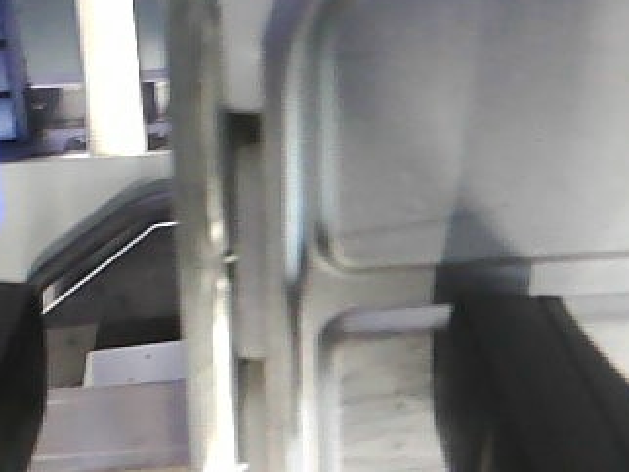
Q: How far does the camera sit from point (571, 445)?
A. 30.4 cm
B. 9.0 cm
C. 4.9 cm
D. 16.6 cm
A: B
Q: Give me the range from the camera to point (278, 86).
A. 16.6 cm
B. 10.1 cm
A: B
Q: depth from camera for point (415, 4)
A. 10.1 cm
B. 21.0 cm
C. 43.7 cm
D. 90.9 cm
A: A
Q: From the camera, how far is point (348, 160)?
A. 10.9 cm
B. 29.6 cm
C. 48.9 cm
D. 17.9 cm
A: A
Q: What's the z-distance of point (274, 209) from the camera?
A. 10.8 cm
B. 6.2 cm
C. 3.6 cm
A: A
Q: Measure the straight-line distance from point (340, 78) to point (415, 4).
A: 1.1 cm
